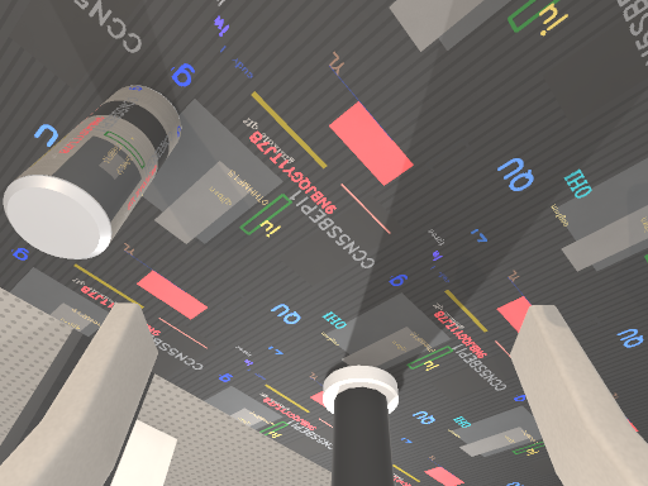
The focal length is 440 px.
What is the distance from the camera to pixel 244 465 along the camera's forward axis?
2265 mm

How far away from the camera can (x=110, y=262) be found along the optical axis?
42.1 cm

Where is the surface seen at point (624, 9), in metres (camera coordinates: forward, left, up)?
(0.271, -0.186, 0.144)

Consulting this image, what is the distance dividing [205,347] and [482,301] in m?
0.304

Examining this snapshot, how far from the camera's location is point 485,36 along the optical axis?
0.284 metres

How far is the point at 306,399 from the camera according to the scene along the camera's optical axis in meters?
0.555

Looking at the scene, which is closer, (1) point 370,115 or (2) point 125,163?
(2) point 125,163

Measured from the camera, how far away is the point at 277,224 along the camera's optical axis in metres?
0.385

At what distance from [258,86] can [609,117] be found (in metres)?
0.251

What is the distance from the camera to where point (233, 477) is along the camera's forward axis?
2.363 metres

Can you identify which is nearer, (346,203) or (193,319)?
(346,203)

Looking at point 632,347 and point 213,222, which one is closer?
point 213,222

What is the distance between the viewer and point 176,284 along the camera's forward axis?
0.436 meters

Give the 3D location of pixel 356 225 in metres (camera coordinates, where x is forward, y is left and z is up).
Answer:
(0.383, -0.028, 0.015)

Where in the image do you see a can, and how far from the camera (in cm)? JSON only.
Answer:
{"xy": [94, 175], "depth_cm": 22.6}

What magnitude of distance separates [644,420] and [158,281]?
0.612 m

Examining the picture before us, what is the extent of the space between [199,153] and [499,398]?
0.449 meters

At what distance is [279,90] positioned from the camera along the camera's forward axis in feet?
1.021
